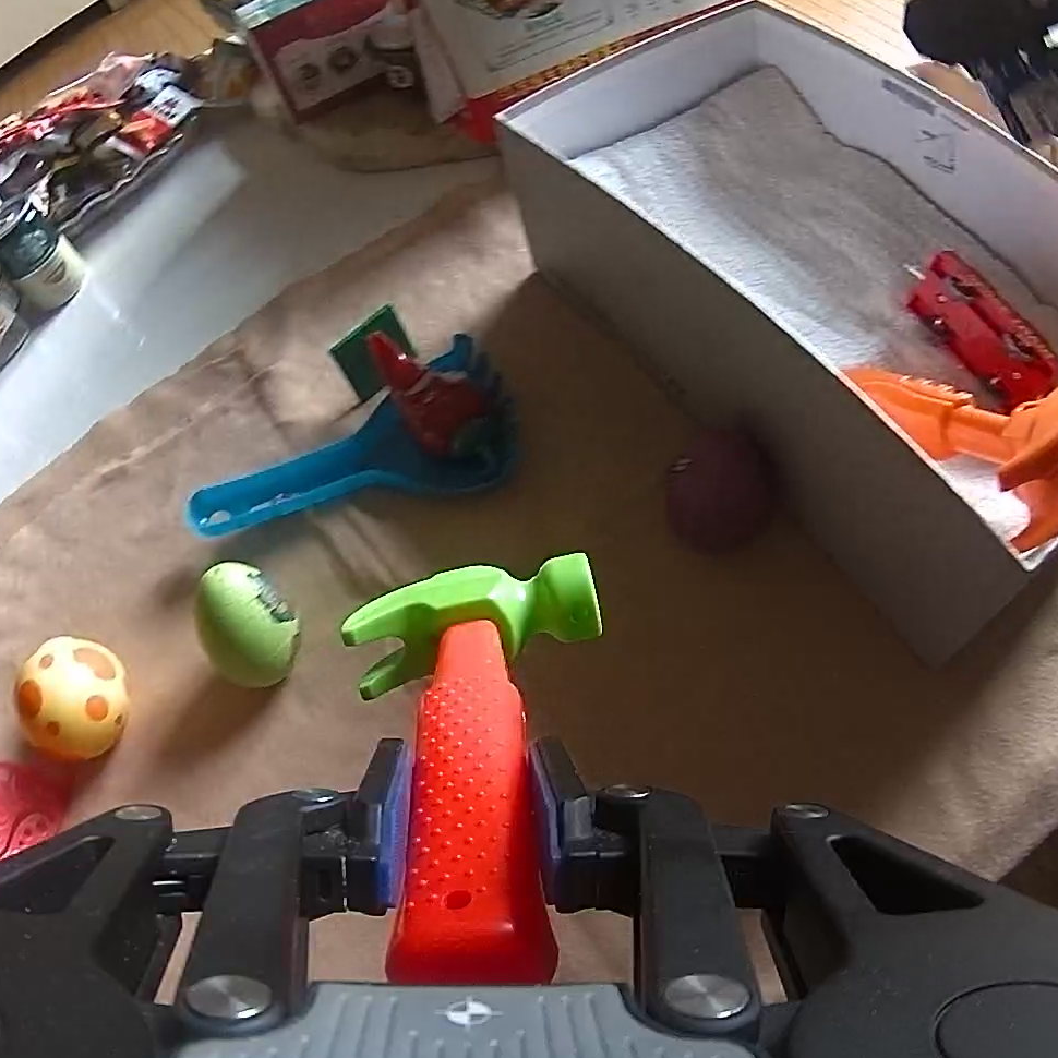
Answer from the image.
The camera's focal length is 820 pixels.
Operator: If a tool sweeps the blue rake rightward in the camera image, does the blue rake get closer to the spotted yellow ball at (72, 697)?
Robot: no
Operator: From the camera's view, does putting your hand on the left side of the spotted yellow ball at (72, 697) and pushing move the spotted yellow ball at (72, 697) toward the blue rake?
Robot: yes
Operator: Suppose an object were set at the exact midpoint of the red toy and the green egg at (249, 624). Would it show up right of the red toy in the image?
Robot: no
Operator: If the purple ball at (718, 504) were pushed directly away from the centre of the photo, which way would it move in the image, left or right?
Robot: right
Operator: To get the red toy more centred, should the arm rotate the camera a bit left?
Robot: no
